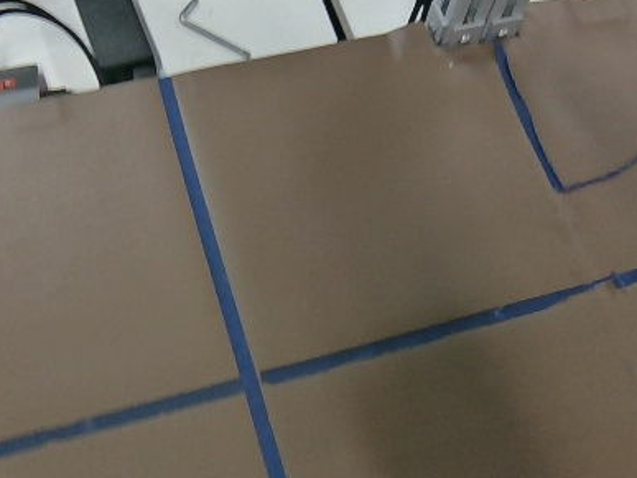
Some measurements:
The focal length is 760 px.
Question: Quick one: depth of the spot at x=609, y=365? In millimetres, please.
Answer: Around 490 mm.

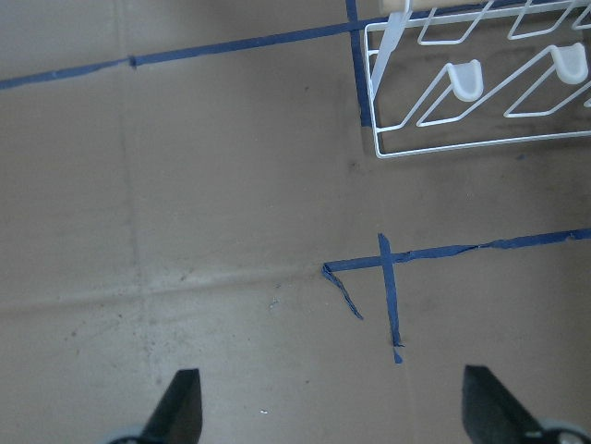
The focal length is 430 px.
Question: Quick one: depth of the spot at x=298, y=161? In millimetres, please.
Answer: Around 438 mm.

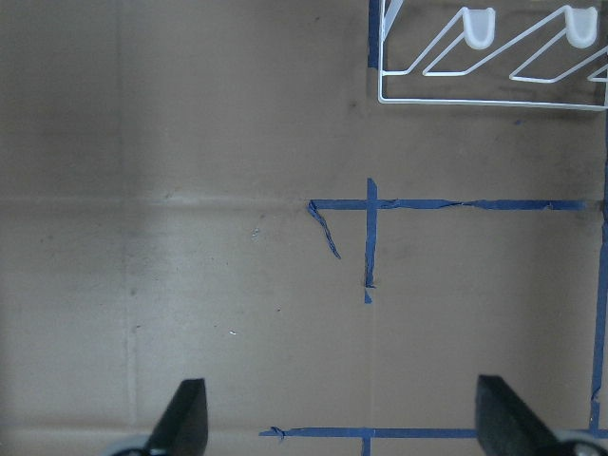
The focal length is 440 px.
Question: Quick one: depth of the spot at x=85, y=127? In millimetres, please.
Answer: Around 445 mm.

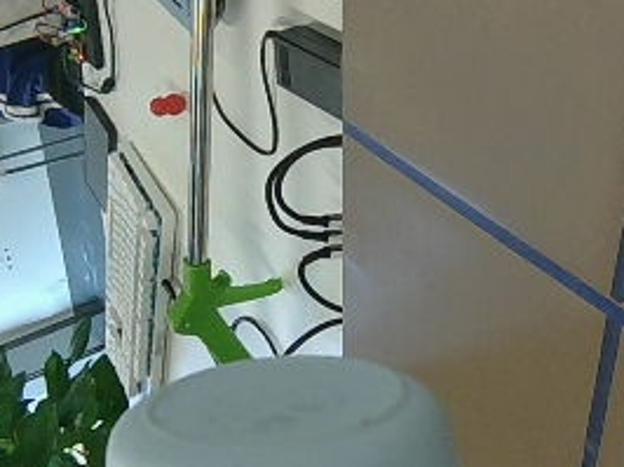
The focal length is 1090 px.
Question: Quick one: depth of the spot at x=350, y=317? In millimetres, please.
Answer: Around 812 mm.

